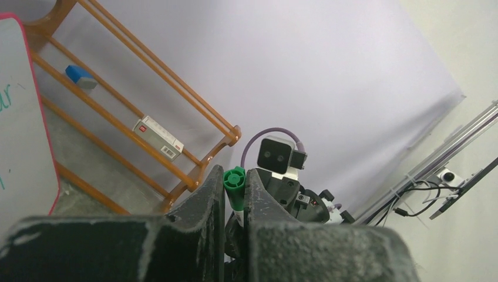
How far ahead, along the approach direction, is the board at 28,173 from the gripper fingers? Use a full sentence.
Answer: The axial distance from the jaws to the board at 28,173 is 10.0 cm.
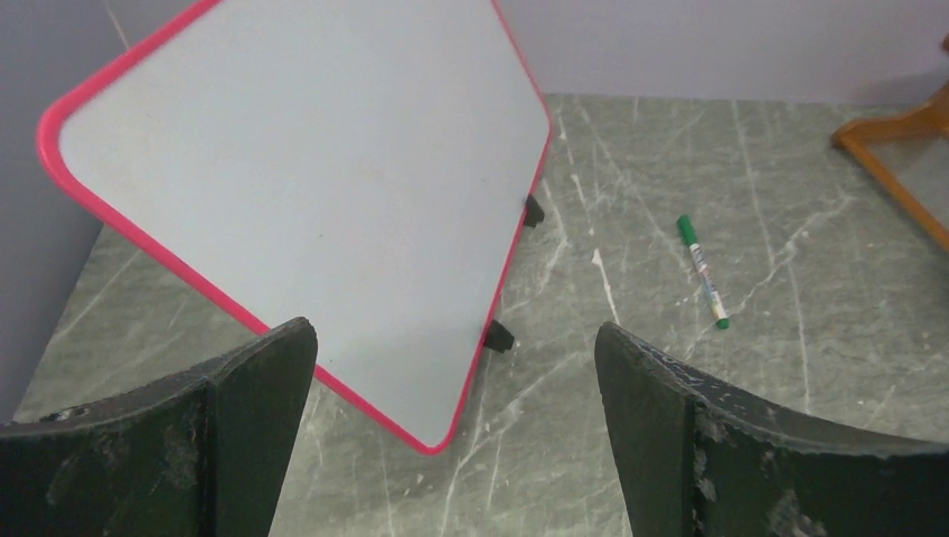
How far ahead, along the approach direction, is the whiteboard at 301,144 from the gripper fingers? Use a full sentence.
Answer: The axial distance from the jaws to the whiteboard at 301,144 is 15.3 cm.
